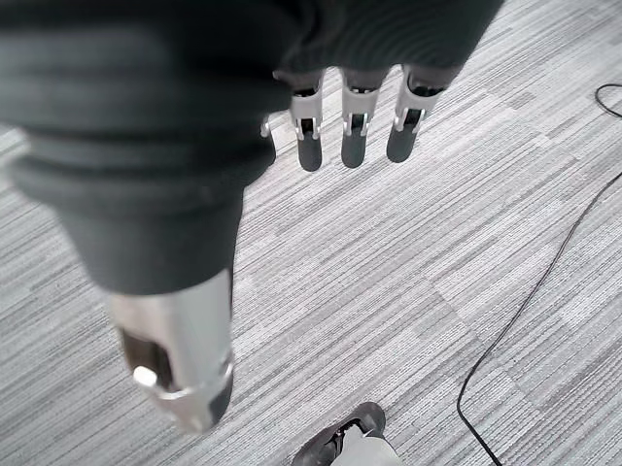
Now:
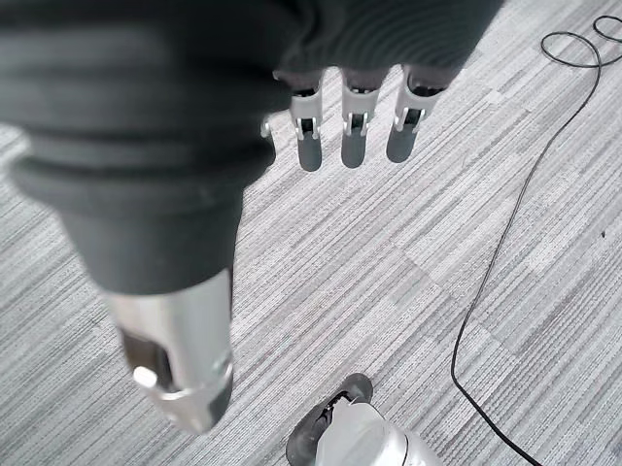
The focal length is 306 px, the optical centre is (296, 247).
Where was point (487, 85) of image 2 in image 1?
[536, 129]
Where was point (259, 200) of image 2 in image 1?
[295, 213]
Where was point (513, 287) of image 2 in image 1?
[544, 338]
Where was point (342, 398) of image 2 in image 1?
[354, 426]
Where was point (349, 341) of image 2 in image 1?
[366, 367]
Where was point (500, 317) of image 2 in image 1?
[527, 368]
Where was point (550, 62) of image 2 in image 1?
[603, 113]
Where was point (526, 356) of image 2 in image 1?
[550, 413]
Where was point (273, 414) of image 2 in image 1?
[281, 429]
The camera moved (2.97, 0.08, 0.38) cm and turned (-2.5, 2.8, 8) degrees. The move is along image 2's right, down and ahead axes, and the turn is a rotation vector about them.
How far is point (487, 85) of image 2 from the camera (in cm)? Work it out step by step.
In image 1: (536, 129)
Lens distortion: small
With the camera's turn undone = (536, 129) rotated by (2.5, -2.8, -8) degrees = (498, 87)
Parallax in x = 498 − 487 = 11 px
Pixels from centre = 498 − 296 = 202 px
Depth = (focal length × move right − pixels from centre × move ahead) / parallax = (306 × 2.97 − 202 × 0.38) / 11 = (908.82 − 76.76) / 11 = 832.06 / 11 = 75.6 cm
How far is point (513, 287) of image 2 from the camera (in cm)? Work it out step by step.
In image 1: (544, 338)
Lens distortion: small
With the camera's turn undone = (544, 338) rotated by (2.5, -2.8, -8) degrees = (527, 288)
Parallax in x = 527 − 513 = 14 px
Pixels from centre = 527 − 296 = 231 px
Depth = (focal length × move right − pixels from centre × move ahead) / parallax = (306 × 2.97 − 231 × 0.38) / 14 = (908.82 − 87.78) / 14 = 821.04 / 14 = 58.6 cm
